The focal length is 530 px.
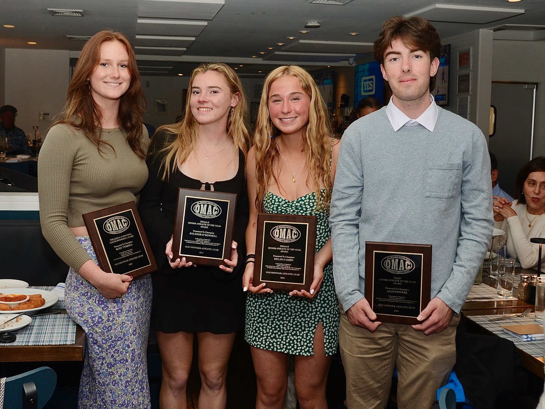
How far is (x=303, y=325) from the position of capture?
2.03 meters

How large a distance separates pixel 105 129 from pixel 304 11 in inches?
198

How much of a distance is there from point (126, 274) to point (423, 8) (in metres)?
5.44

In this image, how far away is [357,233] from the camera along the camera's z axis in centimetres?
182

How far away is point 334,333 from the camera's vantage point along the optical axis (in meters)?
2.04

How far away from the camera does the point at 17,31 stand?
9002 millimetres

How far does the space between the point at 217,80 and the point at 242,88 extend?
134 millimetres

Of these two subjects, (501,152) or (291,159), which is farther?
(501,152)

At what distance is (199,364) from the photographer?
2.21m

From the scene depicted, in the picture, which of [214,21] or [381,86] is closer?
[214,21]

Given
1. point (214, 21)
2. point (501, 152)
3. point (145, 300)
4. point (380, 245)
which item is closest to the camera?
point (380, 245)

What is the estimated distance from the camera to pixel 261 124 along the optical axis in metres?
2.14

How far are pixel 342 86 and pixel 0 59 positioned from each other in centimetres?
765

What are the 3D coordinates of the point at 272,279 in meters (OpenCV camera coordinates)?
(0.00, 0.27, 1.94)

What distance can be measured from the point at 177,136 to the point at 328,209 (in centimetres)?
69

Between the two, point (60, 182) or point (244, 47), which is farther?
point (244, 47)

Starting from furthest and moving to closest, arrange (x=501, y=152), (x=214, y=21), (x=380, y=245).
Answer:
(x=501, y=152) → (x=214, y=21) → (x=380, y=245)

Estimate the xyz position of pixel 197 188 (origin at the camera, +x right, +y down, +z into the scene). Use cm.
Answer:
(-30, -6, 211)

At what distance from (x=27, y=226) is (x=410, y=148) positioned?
2.37 metres

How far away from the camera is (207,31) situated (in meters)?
8.28

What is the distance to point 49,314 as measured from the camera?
2014 millimetres

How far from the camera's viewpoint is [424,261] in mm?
1676

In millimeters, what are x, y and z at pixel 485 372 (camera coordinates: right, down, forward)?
(726, 572, 1815)
